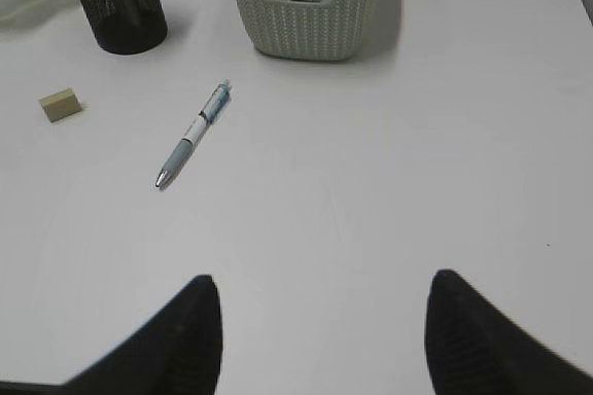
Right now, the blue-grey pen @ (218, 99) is 16 inches from the gripper tips.
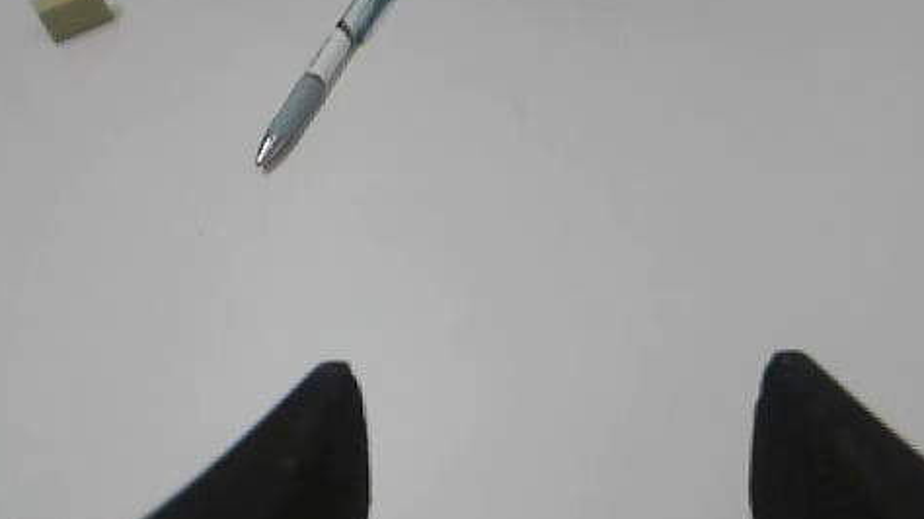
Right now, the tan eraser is 18 inches from the gripper tips.
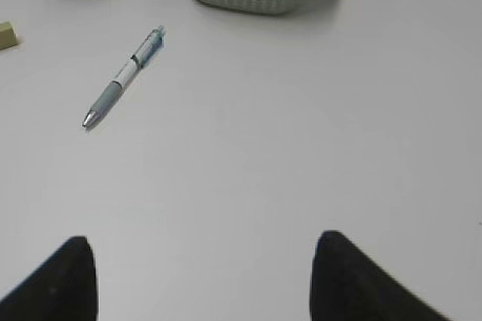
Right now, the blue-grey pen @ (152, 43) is 16 inches from the gripper tips.
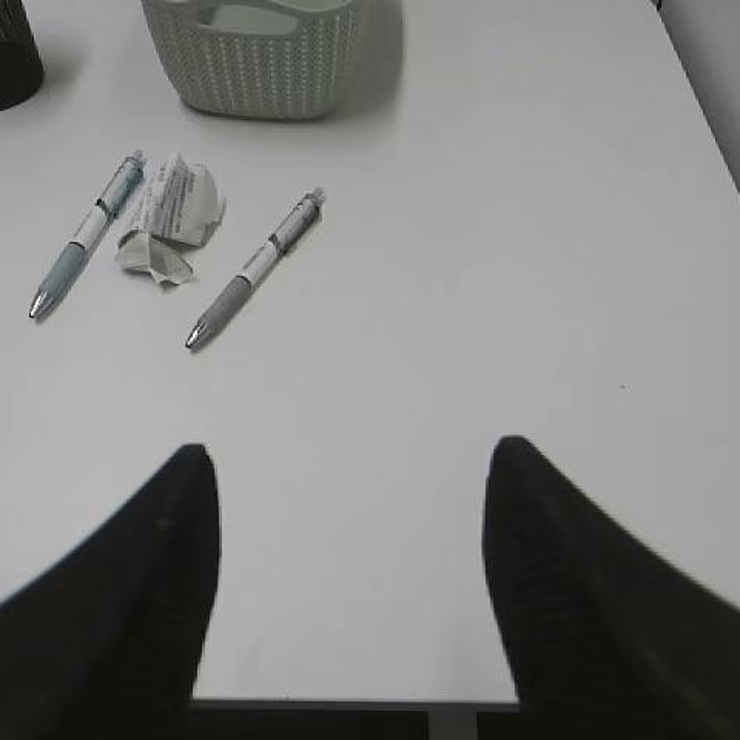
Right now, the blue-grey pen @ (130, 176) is 17 inches from the gripper tips.
